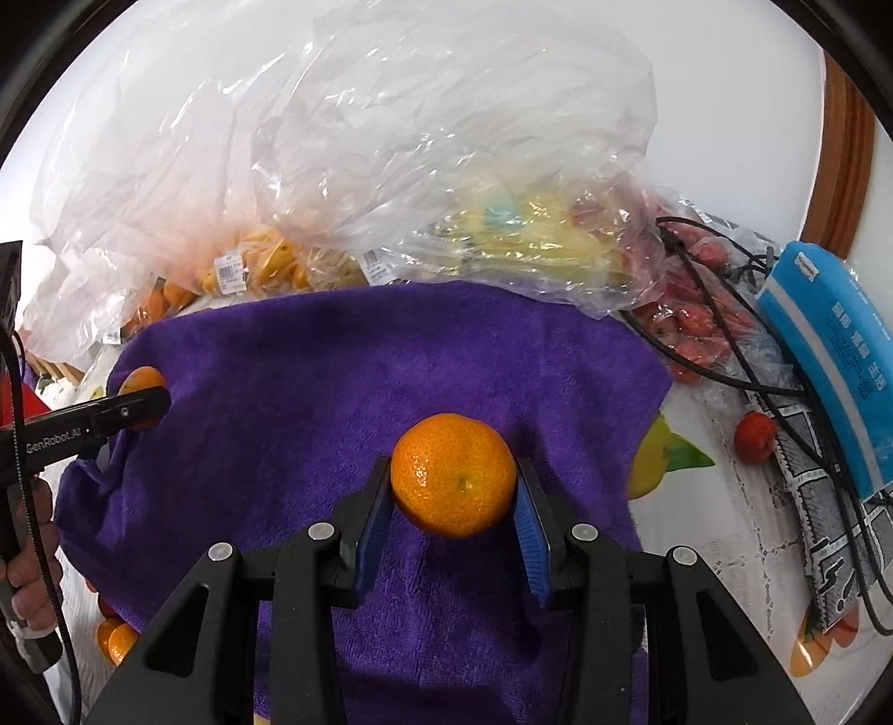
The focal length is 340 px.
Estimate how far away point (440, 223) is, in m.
0.170
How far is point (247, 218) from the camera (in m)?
0.206
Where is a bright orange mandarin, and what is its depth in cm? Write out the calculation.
Location: (454, 474)
Endpoints: (390, 458), (513, 494)
Apparent span = √((513 - 390)² + (494 - 458)²) = 128 px
True span ≈ 4.0 cm
Depth = focal length × true span / apparent span = 340 × 4.0 / 128 = 10.6 cm
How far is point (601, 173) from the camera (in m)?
0.111
